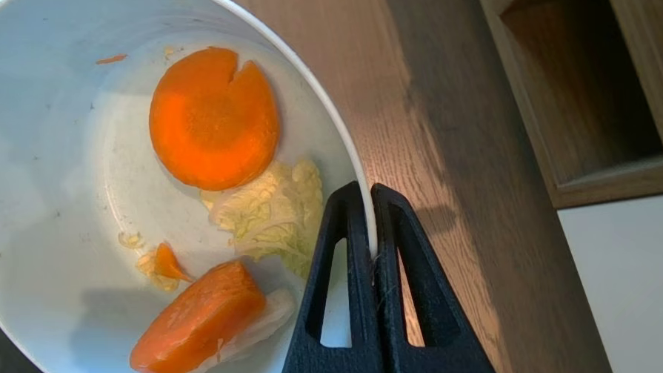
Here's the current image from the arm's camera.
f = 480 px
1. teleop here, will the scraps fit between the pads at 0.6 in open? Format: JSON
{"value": false}
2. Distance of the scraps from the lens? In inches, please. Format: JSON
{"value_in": 5.4}
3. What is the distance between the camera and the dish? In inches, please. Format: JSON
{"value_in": 5.6}
